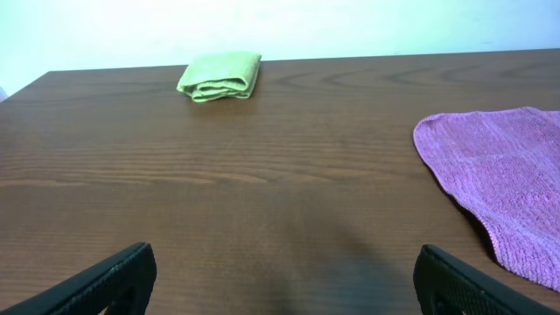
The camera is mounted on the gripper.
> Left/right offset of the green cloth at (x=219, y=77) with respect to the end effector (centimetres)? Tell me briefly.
Just about 10.0 centimeters to the left.
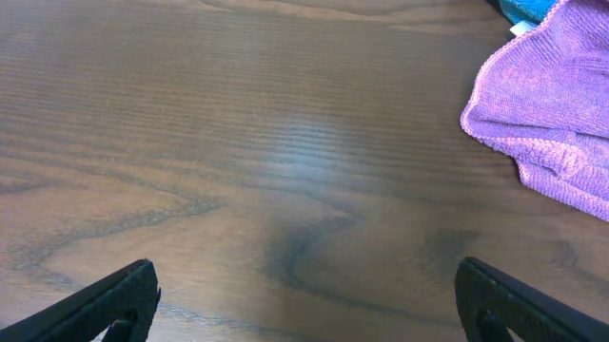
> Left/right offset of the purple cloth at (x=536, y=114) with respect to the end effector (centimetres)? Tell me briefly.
Just about 15.5 centimeters to the right.
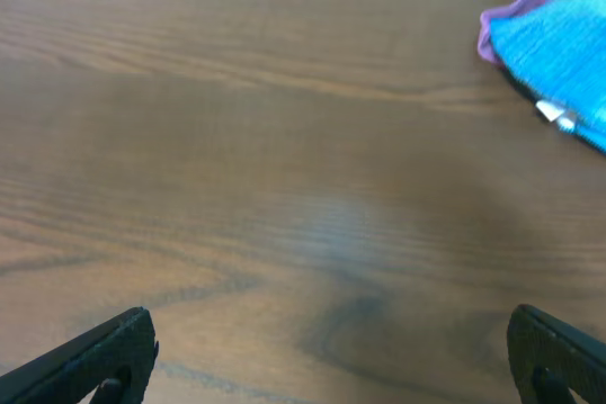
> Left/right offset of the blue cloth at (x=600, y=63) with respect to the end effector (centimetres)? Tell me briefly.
Just about 20.4 centimeters to the right.
